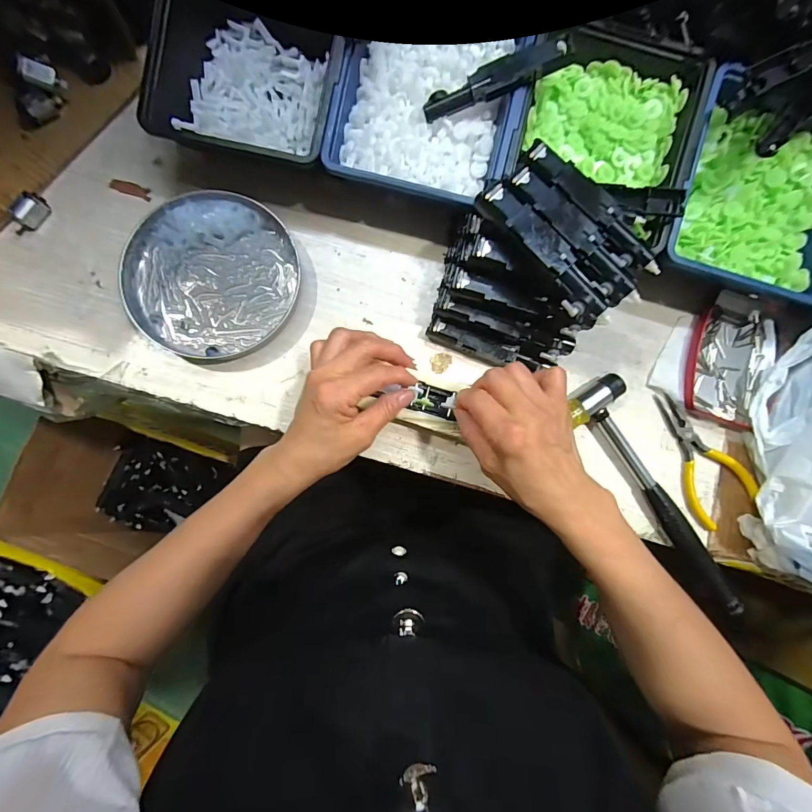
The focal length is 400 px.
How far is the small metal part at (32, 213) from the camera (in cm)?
33.6
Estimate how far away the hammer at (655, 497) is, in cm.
35.1
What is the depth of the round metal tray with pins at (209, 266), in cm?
34.7
